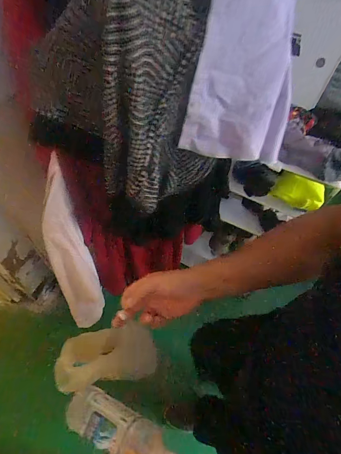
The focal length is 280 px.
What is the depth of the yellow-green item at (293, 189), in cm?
93.2
